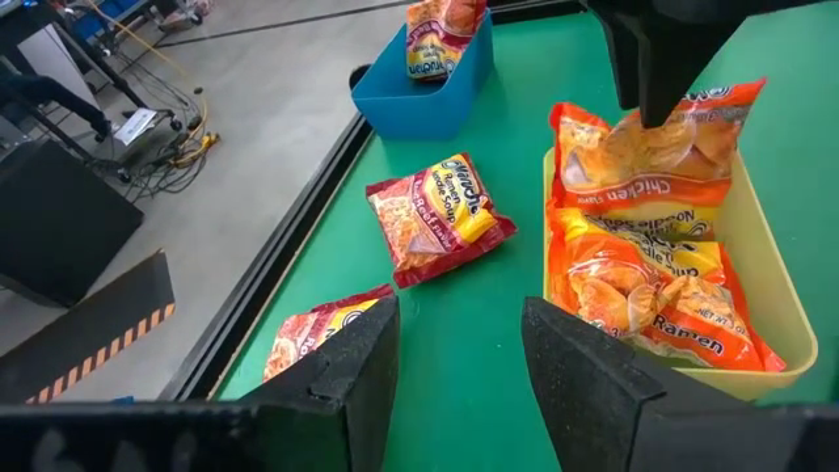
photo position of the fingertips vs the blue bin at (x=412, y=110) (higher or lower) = lower
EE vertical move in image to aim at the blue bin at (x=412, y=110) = up
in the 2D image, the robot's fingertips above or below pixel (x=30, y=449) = above
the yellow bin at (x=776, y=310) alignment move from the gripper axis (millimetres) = 182 to the right and 58 down
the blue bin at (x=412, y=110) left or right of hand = left
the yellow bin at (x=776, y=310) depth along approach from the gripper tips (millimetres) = 106
